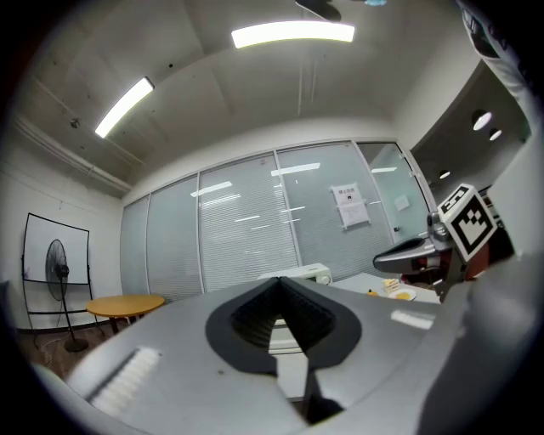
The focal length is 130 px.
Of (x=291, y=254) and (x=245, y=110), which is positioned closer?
(x=291, y=254)

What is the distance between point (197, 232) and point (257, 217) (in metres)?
0.732

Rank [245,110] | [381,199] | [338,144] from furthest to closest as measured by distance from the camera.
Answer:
[245,110] → [338,144] → [381,199]

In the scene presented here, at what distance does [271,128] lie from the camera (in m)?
1.625

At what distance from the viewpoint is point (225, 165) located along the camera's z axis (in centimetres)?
156.6

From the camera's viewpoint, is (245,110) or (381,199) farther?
(245,110)

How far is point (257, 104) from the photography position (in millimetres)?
1806

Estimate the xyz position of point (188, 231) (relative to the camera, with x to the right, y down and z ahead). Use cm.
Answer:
(-103.4, 18.9, 139.5)

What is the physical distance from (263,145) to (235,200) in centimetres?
83.0

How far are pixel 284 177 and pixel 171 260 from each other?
1.739 meters

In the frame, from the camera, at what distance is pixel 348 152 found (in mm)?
1391

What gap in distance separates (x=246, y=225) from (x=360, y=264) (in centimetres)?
122.8

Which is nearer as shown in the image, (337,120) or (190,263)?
(190,263)

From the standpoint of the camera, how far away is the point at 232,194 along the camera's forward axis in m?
1.444

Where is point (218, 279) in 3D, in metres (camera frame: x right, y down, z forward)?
(-0.572, 0.669, 1.218)

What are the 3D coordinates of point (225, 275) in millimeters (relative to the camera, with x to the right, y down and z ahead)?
(-492, 623, 1221)

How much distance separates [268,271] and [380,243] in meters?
1.194

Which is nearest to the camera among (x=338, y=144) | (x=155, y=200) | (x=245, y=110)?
(x=338, y=144)

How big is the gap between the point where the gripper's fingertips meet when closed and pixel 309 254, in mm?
1164

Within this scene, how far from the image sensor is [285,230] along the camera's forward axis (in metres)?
1.263

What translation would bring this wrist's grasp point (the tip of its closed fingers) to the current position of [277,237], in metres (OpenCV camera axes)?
(0.038, 0.159, 1.146)

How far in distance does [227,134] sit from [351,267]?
237.4 centimetres

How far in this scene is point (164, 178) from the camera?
5.569 feet

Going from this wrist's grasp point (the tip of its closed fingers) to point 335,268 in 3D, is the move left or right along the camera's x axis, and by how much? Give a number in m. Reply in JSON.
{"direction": "right", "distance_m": 0.590}

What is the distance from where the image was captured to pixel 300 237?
1226mm

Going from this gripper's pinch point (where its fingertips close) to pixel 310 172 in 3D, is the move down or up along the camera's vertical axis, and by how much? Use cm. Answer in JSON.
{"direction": "up", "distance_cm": 55.7}

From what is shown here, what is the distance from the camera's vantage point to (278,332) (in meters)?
0.506
